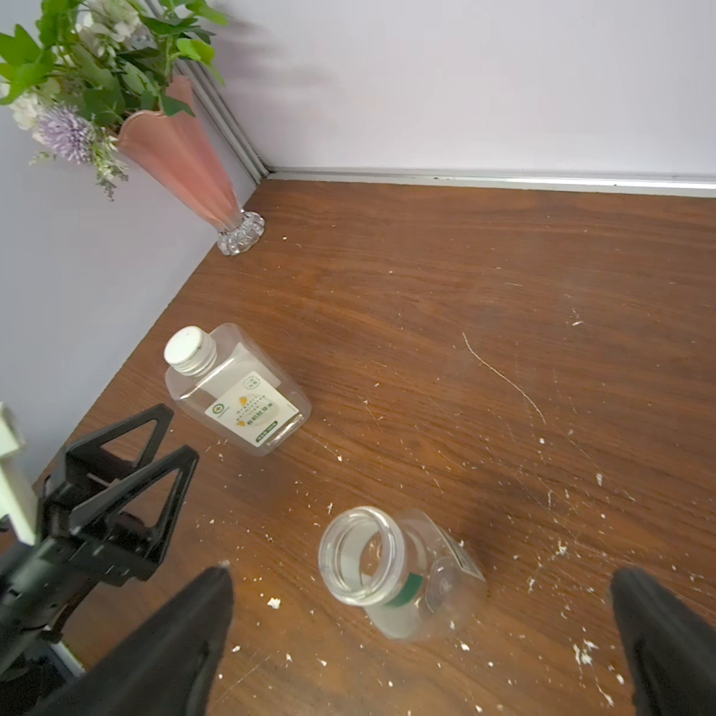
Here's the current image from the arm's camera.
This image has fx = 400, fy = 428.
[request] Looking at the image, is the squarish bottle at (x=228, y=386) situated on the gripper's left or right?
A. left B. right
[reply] A
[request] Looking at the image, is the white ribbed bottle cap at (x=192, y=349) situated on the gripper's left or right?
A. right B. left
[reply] B
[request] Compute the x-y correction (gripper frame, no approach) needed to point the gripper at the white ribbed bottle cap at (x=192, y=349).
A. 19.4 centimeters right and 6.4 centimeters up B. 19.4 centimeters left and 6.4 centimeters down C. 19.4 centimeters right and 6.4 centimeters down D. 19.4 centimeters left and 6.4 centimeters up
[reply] B
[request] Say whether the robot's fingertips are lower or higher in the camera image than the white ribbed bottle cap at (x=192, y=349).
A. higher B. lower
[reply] B
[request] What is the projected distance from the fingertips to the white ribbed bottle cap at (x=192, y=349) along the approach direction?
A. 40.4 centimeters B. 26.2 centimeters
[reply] B
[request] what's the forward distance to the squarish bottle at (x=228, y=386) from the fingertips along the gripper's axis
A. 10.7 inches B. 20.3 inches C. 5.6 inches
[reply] A
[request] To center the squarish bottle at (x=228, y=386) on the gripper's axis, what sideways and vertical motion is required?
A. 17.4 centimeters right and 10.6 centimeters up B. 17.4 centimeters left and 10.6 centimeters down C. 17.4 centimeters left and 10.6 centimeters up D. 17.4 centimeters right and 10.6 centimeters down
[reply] B
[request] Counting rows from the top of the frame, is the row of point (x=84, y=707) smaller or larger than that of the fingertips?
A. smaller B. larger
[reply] B
